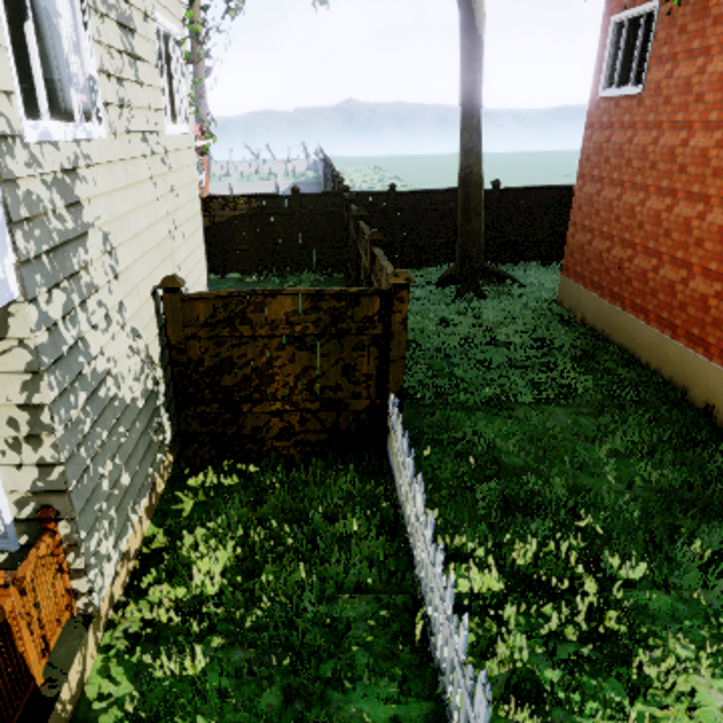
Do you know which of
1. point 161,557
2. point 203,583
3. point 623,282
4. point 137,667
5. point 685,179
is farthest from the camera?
point 623,282

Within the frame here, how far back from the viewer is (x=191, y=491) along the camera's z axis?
788 centimetres

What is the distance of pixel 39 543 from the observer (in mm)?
4592

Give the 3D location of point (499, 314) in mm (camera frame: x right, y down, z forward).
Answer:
(3112, -930, 15851)

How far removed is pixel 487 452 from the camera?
9210 mm

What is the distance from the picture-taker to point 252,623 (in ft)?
18.0

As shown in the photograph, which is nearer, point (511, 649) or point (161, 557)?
point (511, 649)

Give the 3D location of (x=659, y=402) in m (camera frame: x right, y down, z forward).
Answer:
(4.68, 0.78, 10.87)

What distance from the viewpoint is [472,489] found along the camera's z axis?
806 cm

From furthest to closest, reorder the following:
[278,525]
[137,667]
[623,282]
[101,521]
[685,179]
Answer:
[623,282], [685,179], [278,525], [101,521], [137,667]

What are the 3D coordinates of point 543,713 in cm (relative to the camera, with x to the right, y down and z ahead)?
(142, 278, 483)

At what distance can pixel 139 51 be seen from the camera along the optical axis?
795 centimetres

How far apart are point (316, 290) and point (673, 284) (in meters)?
6.90

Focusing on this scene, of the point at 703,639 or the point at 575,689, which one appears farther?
the point at 703,639

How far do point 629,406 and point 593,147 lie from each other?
6957 millimetres

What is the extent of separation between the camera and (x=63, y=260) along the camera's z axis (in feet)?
16.5

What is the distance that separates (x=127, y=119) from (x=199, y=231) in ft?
14.9

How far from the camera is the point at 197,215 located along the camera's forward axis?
38.1 ft

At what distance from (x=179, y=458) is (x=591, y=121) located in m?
11.9

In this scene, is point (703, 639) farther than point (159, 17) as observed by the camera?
No

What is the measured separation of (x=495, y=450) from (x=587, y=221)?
8.19 meters

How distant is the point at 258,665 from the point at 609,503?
482 cm

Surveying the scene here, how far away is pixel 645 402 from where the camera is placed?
36.0ft
